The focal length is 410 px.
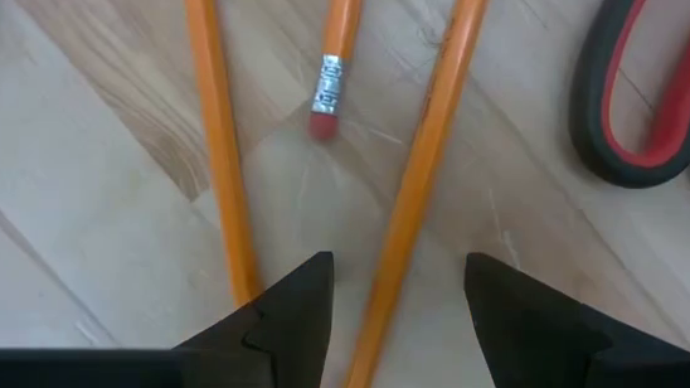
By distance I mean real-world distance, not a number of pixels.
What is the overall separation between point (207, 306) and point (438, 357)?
65 millimetres

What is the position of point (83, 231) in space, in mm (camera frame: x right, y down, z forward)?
(-73, 10, 117)

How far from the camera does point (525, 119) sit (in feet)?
0.340

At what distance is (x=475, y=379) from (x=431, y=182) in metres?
0.056

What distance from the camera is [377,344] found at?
0.110 m

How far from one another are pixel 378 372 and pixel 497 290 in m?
0.046

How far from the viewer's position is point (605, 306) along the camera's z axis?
0.106 meters

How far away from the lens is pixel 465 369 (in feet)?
0.362

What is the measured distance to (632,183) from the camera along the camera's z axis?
9.6 centimetres

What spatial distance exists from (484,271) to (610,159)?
4.1cm

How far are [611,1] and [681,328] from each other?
8.6cm

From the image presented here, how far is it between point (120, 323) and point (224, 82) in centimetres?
7.4

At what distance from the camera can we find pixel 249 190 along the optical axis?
0.112 metres

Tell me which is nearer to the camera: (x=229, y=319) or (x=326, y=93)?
(x=229, y=319)

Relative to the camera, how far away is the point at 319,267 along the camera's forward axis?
93 millimetres

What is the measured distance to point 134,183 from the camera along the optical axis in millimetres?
114

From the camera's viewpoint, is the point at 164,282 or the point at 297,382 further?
the point at 164,282

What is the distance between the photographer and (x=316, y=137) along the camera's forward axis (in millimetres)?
109

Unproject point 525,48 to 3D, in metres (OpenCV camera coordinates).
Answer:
(0.046, -0.037, 0.102)

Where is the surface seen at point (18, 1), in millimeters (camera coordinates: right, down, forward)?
(-87, -51, 113)

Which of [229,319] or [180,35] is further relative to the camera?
[180,35]
